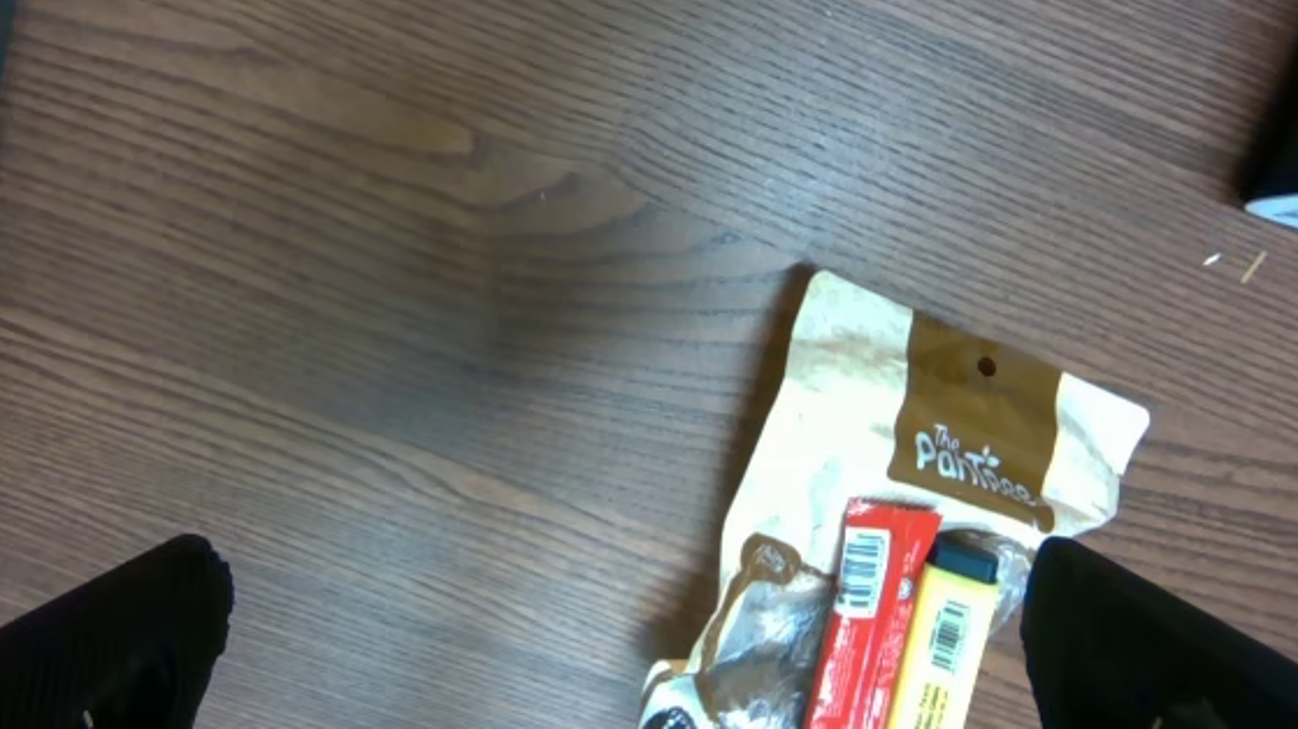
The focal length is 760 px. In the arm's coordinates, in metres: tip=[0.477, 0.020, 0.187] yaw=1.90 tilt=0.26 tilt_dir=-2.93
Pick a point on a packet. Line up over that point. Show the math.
Packet: pixel (925, 419)
Going straight down, the gripper lands at: (594, 302)
Gap right in the picture ~ 0.115 m
Gap up in the picture ~ -0.036 m
Picture right, in the arm's axes = (cos(yaw), sin(yaw)) = (cos(1.90), sin(1.90)) = (-0.323, 0.946)
Picture up, in the arm's axes = (-sin(yaw), cos(yaw)) = (-0.946, -0.323)
Move = gap right * picture right + gap up * picture up = 0.115 * (-0.323, 0.946) + (-0.036) * (-0.946, -0.323) = (-0.003, 0.120) m
Goal = tip + move = (0.477, 0.020) + (-0.003, 0.120) = (0.474, 0.140) m
Length of the move = sqrt((-0.003)**2 + 0.120**2) = 0.120 m
Lined up before the move (within 0.02 m)? 0.120 >= 0.02, so no
